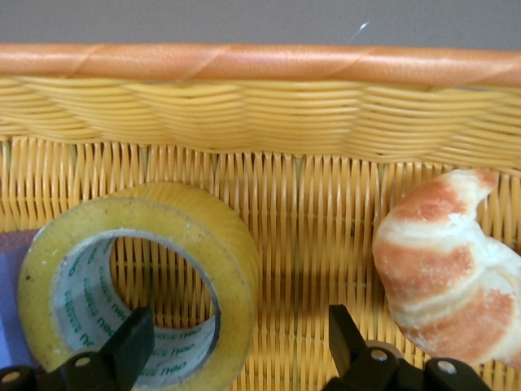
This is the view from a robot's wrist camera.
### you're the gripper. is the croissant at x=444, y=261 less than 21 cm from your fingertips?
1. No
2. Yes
2

